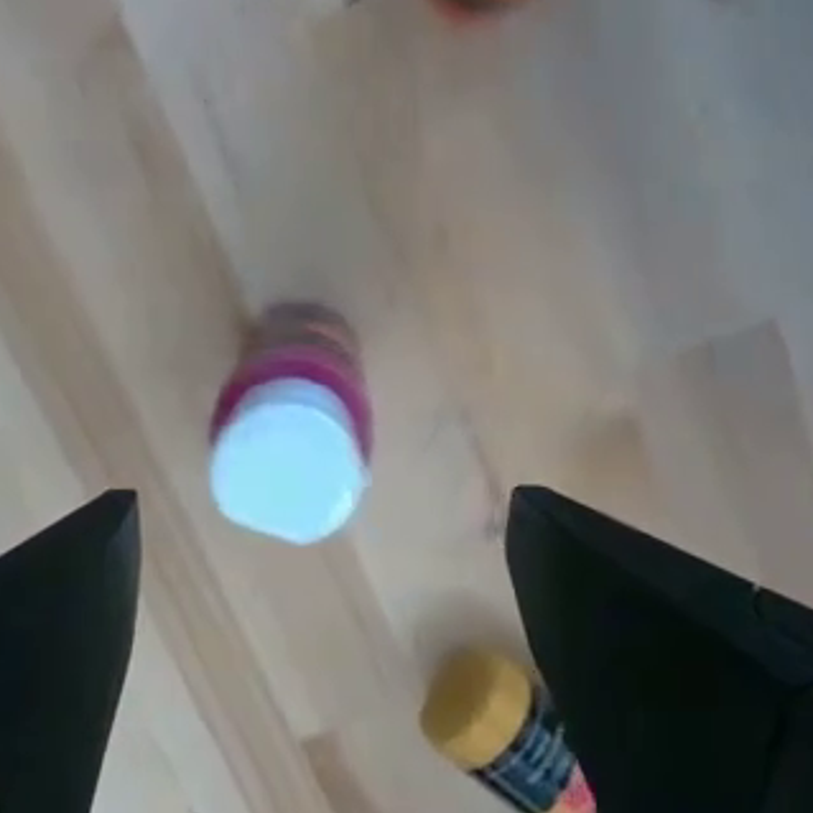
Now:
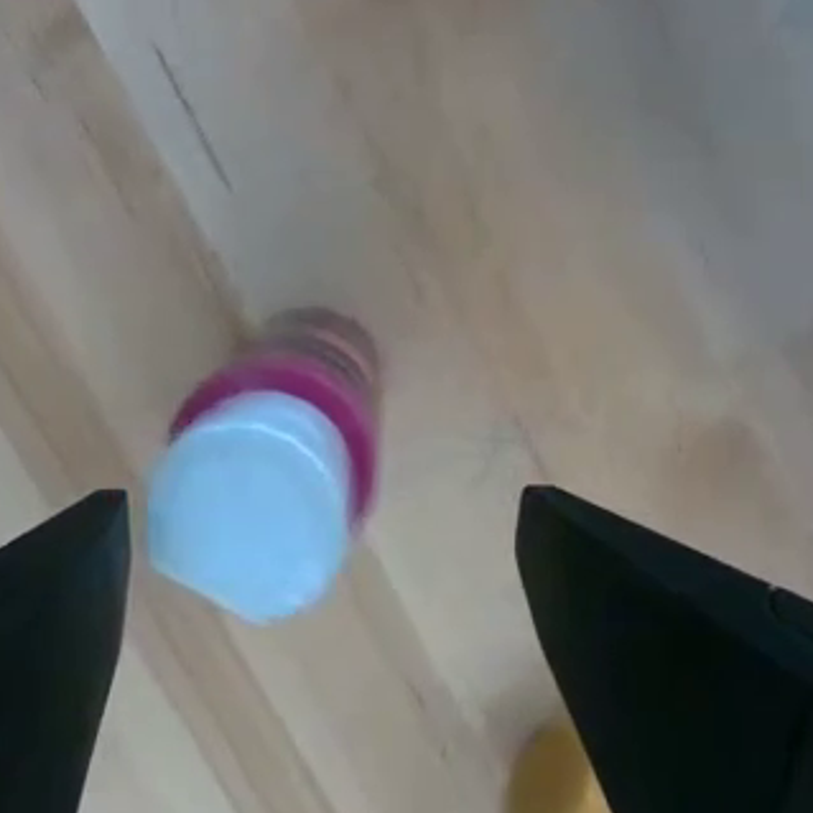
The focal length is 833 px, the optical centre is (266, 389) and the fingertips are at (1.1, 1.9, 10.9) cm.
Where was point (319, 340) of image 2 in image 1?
[313, 331]
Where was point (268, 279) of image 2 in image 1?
[269, 273]
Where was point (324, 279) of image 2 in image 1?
[316, 277]
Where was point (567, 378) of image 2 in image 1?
[503, 373]
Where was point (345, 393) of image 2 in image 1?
[349, 380]
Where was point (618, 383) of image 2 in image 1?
[541, 380]
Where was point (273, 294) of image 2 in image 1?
[272, 287]
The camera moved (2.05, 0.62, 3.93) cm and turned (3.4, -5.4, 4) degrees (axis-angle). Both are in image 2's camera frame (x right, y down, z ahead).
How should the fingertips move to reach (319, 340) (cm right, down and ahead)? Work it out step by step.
In image 1: (313, 331)
Lens distortion: small
Without the rotation = (313, 331) rotated by (-3.4, 5.4, -4) degrees = (390, 374)
Parallax in x = 390 - 319 = 71 px
Pixels from centre = 390 - 266 = 124 px
Depth = (focal length × move right - pixels from centre × move ahead) / parallax = (833 × 2.05 - 124 × 3.93) / 71 = (1707.65 - 487.32) / 71 = 1220.33 / 71 = 17.2 cm
Right of the camera = (x - centre x) × depth / focal length = (319 - 266) × 17.2 / 833 = 1.1 cm
Down from the camera = (y - centre y) × depth / focal length = (340 - 389) × 17.2 / 833 = -1.0 cm
From the fingertips = (right, down, depth) - fingertips = (1.1, -1.0, 17.2) - (1.1, 1.9, 10.9) = (0.0, -2.9, 6.3) cm
Would closing now pinch that exact spot? no
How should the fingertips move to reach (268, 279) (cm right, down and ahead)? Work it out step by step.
In image 1: (269, 273)
Lens distortion: small
Without the rotation = (269, 273) rotated by (-3.4, 5.4, -4) degrees = (341, 320)
Parallax in x = 341 - 268 = 73 px
Pixels from centre = 341 - 266 = 75 px
Depth = (focal length × move right - pixels from centre × move ahead) / parallax = (833 × 2.05 - 75 × 3.93) / 73 = (1707.65 - 294.75) / 73 = 1412.9 / 73 = 19.4 cm
Right of the camera = (x - centre x) × depth / focal length = (268 - 266) × 19.4 / 833 = 0.0 cm
Down from the camera = (y - centre y) × depth / focal length = (279 - 389) × 19.4 / 833 = -2.6 cm
From the fingertips = (right, down, depth) - fingertips = (0.0, -2.6, 19.4) - (1.1, 1.9, 10.9) = (-1.1, -4.5, 8.5) cm
Would closing now pinch that exact spot? no
